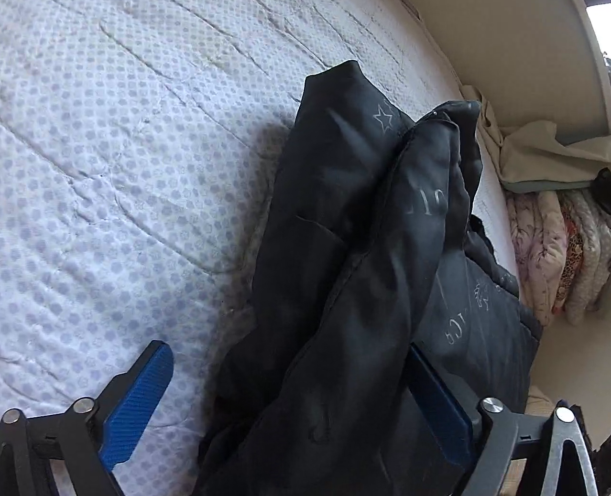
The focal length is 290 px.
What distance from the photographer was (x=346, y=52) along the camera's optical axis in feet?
0.841

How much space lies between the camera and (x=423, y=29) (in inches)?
22.53

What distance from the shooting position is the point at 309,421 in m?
0.073

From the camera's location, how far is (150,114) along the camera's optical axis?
0.112m

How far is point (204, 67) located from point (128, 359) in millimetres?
157

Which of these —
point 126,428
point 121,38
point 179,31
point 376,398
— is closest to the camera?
point 126,428

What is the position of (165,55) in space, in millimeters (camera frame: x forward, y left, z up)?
(122, 74, 107)

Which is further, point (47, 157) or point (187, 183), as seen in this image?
point (187, 183)

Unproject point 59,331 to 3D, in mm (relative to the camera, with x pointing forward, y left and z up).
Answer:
(72, 84, -28)

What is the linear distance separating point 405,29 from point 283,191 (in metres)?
0.555

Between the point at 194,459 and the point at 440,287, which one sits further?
the point at 440,287

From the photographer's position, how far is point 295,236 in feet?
0.346

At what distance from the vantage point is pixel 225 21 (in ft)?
0.521

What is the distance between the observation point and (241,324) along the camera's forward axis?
0.126 m

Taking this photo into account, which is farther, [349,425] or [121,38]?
[121,38]

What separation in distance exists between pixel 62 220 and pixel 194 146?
0.069 m

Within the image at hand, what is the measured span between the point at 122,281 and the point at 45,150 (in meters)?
0.064

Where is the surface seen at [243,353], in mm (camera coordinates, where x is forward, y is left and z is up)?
(102, 23, -39)

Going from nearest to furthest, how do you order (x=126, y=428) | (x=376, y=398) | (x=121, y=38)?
(x=126, y=428) → (x=376, y=398) → (x=121, y=38)

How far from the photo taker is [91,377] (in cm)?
7.6

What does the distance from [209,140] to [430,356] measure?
0.135 metres

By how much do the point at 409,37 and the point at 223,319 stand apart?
0.583m

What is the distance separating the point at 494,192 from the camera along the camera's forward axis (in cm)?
60.2
